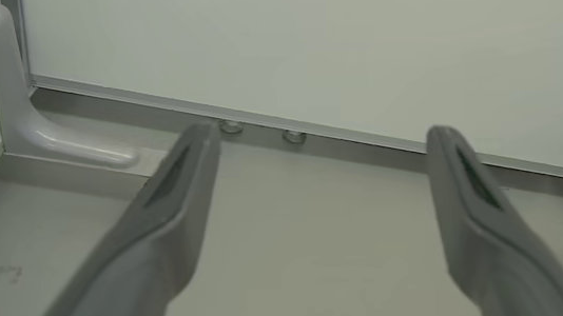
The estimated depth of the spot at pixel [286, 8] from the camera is 63 centimetres.
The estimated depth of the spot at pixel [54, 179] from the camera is 70 centimetres.
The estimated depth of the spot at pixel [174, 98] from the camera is 73 centimetres.
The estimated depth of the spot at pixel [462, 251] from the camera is 8 centimetres.
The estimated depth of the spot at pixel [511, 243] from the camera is 8 centimetres.
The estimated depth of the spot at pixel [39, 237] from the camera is 63 centimetres.
